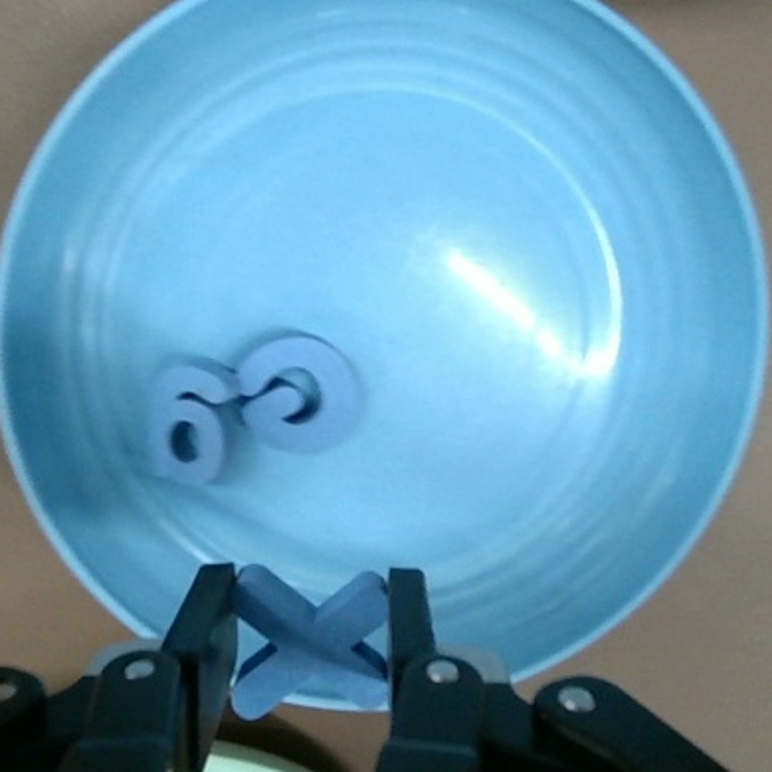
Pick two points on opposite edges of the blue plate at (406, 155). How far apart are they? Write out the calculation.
Real size ≈ 19.4 cm
Edges: (0, 253), (764, 346)
Apparent size = √((764 - 0)² + (346 - 253)²) = 770 px
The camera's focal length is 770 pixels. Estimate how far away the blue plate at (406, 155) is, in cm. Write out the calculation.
Depth = focal length × real size / apparent size = 770 × 19.4 / 770 = 19.4 cm
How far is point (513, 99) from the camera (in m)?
0.203
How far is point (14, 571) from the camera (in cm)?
22.2
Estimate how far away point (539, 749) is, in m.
0.106
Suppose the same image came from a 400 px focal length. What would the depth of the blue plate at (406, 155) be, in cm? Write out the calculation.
Depth = focal length × real size / apparent size = 400 × 19.4 / 770 = 10.1 cm
